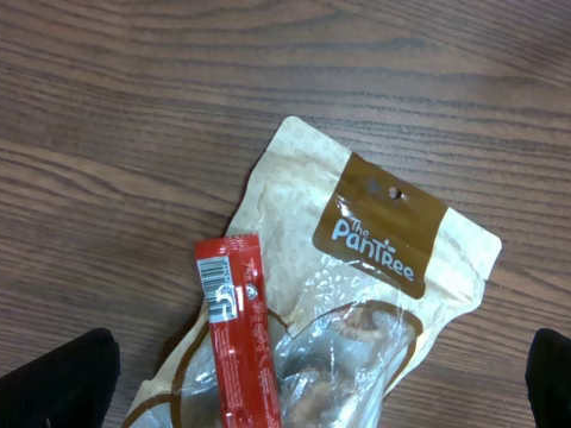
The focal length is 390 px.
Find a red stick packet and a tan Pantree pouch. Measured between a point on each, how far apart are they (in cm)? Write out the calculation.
Red stick packet: pixel (228, 257), depth ≈ 19.9 cm
Tan Pantree pouch: pixel (380, 259), depth ≈ 20.7 cm
Difference in the image plane ≈ 7.9 cm
Depth difference = 20.7 - 19.9 = 0.8 cm
Straight-line distance = √(difference in the image plane² + depth difference²) = √(7.9² + 0.8²) = 7.9 cm
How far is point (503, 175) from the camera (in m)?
0.24
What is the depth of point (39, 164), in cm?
20.6
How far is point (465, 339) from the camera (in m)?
0.24
